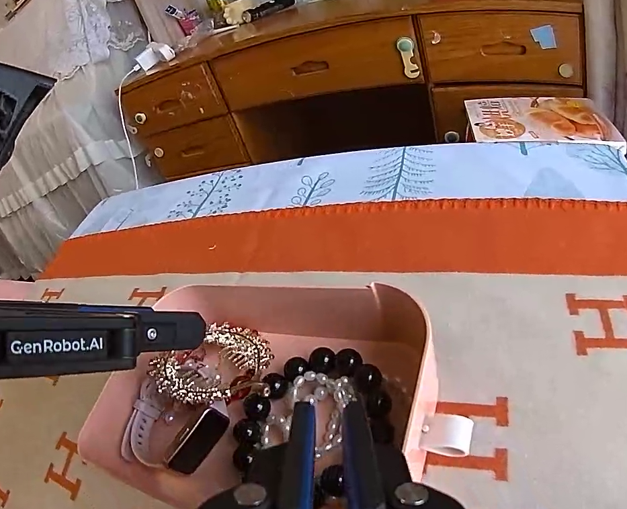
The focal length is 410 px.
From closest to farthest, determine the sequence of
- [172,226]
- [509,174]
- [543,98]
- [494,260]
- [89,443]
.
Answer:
[89,443] < [494,260] < [509,174] < [172,226] < [543,98]

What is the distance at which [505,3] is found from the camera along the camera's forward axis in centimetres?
61.9

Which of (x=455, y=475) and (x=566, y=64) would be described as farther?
(x=566, y=64)

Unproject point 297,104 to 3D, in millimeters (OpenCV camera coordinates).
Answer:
(-45, -411, 1070)

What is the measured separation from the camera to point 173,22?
119.7cm

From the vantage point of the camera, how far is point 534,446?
15.9cm

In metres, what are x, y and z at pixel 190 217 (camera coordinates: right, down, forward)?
(-0.130, -0.042, 0.424)

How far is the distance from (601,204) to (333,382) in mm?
241

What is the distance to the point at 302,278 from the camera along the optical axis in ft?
0.973

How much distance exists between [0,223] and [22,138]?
1.870 feet

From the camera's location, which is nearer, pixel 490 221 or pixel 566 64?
pixel 490 221

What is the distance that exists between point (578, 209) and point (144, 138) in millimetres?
1173

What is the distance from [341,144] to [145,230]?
824 mm

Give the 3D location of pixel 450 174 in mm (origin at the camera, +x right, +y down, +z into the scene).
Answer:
(118, -72, 342)

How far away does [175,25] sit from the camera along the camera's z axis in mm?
1208

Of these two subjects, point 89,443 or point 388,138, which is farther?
point 388,138

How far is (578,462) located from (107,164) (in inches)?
52.97

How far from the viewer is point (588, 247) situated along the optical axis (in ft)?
0.768

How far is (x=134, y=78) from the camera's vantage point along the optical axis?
40.58 inches

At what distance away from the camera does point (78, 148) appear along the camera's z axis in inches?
43.79

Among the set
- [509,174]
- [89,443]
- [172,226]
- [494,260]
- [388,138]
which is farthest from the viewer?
[388,138]

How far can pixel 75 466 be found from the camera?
22.9 cm

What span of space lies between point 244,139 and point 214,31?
459 mm
